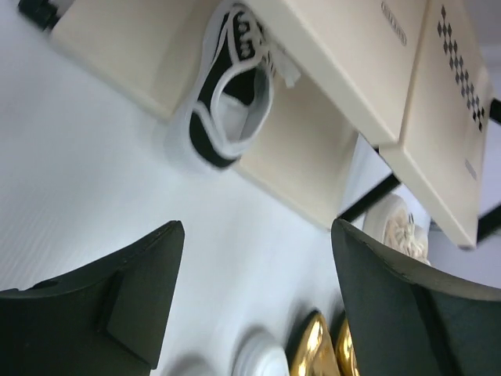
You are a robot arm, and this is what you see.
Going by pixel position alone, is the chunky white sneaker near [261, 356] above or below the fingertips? below
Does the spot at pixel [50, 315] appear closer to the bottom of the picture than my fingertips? yes
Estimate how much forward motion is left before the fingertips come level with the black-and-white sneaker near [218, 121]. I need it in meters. 0.141 m
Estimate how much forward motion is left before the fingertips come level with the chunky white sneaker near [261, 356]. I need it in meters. 0.008 m
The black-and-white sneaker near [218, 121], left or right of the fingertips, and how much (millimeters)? 35 mm to the left
